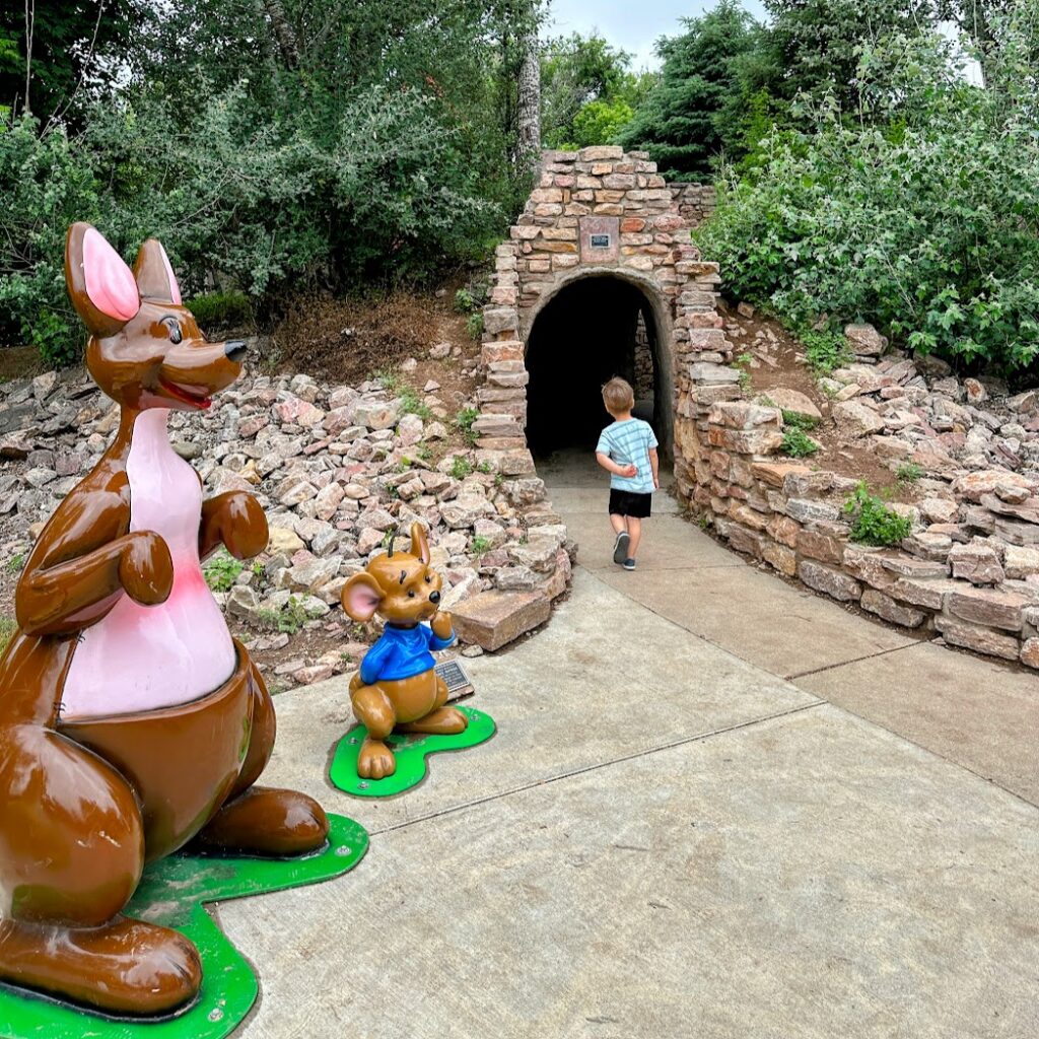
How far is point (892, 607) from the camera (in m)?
4.840
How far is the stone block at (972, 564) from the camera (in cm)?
457.4
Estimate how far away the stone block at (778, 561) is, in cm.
581.2
